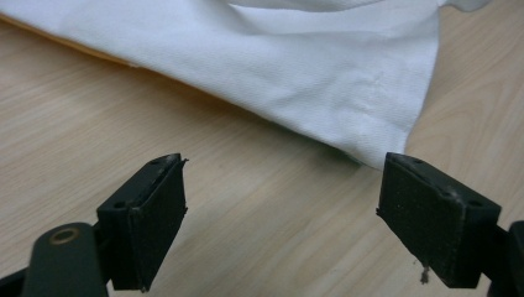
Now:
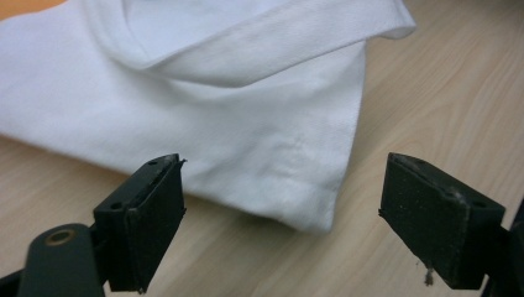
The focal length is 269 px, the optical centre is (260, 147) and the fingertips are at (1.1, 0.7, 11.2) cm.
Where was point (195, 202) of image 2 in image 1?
[270, 127]
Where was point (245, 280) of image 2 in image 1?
[300, 213]
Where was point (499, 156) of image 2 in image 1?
out of view
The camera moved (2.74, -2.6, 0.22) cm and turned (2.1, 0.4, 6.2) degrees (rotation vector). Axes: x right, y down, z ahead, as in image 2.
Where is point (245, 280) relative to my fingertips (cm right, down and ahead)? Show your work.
Same point in image 1: (300, 213)
Lens distortion: small
With the camera's turn undone = (300, 213) rotated by (-2.1, -0.4, -6.2) degrees = (306, 219)
Parallax in x = 306 - 245 = 61 px
Pixels from centre = 306 - 260 = 46 px
Depth = (focal length * move right - pixels from centre * move ahead) / parallax = (269 * 2.74 - 46 * 0.22) / 61 = (737.06 - 10.12) / 61 = 726.94 / 61 = 11.9 cm
Right of the camera = (x - centre x) * depth / focal length = (245 - 260) * 11.9 / 269 = -0.7 cm
Down from the camera = (y - centre y) * depth / focal length = (280 - 147) * 11.9 / 269 = 5.9 cm
Offset = (right, down, depth) - fingertips = (-0.7, 5.9, 11.9) - (1.1, 0.7, 11.2) = (-1.8, 5.2, 0.7) cm
Would the fingertips close on that exact spot? no
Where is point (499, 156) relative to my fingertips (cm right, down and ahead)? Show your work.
Same point in image 1: out of view, so can't triangulate
Estimated depth ≈ 16.9 cm
Right of the camera ≈ 15.2 cm
Down from the camera ≈ 0.5 cm
Offset = (right, down, depth) - fingertips = (15.2, 0.5, 16.9) - (1.1, 0.7, 11.2) = (14.1, -0.2, 5.7) cm
Would the fingertips close on that exact spot? no
